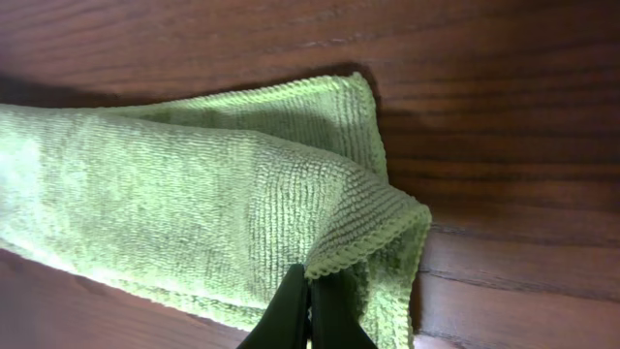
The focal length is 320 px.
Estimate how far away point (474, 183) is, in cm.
9.9
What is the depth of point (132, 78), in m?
0.148
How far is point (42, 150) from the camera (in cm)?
14.8
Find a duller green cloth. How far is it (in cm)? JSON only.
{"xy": [170, 198], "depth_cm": 12.3}
